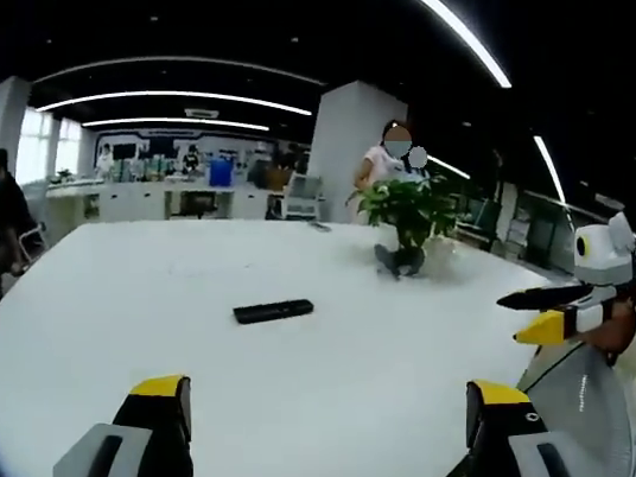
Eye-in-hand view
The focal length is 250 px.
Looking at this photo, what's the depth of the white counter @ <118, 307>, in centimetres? 33.5 cm
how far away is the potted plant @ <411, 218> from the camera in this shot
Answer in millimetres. 744 mm
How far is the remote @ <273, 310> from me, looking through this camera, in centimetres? 42.3 cm
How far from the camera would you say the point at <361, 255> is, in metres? 0.850 m
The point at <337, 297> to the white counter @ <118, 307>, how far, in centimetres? 45.2 cm
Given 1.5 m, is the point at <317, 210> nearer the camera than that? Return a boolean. false
